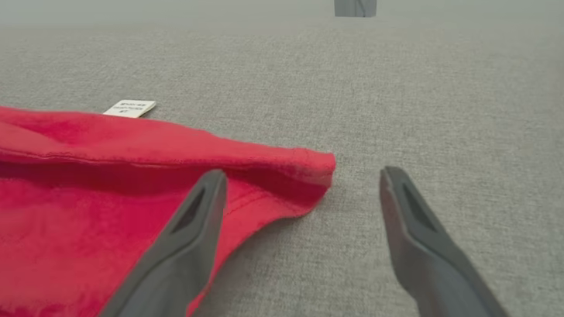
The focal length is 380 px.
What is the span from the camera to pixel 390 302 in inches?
5.46

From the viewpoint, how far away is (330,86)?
0.244 metres

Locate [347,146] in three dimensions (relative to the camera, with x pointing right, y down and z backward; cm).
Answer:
(3.4, -0.6, -19.9)

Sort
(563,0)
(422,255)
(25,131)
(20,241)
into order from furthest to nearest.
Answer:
(563,0), (25,131), (20,241), (422,255)

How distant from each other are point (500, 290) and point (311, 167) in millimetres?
79

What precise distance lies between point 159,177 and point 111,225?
2.7 cm

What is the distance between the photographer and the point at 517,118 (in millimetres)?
201

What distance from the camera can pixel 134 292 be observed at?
7.0 centimetres

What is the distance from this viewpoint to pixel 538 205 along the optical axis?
159 millimetres

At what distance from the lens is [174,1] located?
0.691m

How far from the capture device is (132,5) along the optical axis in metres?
0.716

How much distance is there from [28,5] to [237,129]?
80.2 cm

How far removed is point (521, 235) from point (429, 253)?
3.81 inches

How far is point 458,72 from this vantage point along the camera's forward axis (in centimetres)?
24.5

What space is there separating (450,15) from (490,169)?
1.699 feet

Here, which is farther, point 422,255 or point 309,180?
point 309,180

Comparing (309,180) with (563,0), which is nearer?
(309,180)

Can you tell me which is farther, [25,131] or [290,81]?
[290,81]

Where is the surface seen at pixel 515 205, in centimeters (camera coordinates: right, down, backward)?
(9.8, 2.0, -16.0)

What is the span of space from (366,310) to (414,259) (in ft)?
0.213

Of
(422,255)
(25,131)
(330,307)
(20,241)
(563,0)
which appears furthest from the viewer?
(563,0)

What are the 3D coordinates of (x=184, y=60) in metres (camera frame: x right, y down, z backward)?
(-0.076, -0.077, -0.296)

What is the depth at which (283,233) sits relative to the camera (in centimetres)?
16.5
